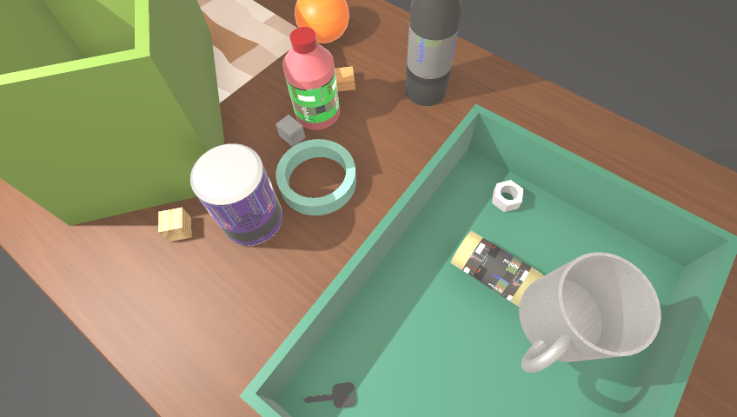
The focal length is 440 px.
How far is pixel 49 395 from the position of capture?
1.110m

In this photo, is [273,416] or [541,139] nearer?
[273,416]

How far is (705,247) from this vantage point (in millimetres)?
454

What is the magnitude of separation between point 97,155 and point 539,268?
0.492m

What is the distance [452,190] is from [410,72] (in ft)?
0.554

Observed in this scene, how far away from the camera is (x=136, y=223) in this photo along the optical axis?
1.777 ft

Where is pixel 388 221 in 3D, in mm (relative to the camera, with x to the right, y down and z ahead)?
(21, 14, 450)

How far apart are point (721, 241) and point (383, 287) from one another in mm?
344

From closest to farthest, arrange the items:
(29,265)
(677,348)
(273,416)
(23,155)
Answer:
(273,416) → (677,348) → (23,155) → (29,265)

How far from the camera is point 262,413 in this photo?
0.368 meters

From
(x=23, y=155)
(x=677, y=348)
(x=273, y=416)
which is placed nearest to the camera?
(x=273, y=416)

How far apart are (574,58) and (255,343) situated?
5.262 ft

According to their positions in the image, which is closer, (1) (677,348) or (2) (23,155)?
(1) (677,348)

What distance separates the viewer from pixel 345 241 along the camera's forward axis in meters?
0.522

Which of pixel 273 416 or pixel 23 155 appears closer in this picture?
pixel 273 416

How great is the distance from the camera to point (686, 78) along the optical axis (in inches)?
61.07

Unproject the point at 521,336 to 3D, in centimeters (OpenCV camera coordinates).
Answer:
(16.2, 13.6, 46.2)

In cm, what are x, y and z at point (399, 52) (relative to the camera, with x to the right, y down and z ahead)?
(4.7, -23.9, 66.9)

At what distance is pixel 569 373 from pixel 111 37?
75.2 cm

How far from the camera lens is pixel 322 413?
0.433 meters

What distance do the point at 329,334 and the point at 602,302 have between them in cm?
27.6

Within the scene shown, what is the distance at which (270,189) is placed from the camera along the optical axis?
1.568 feet

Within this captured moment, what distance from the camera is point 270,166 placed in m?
0.576
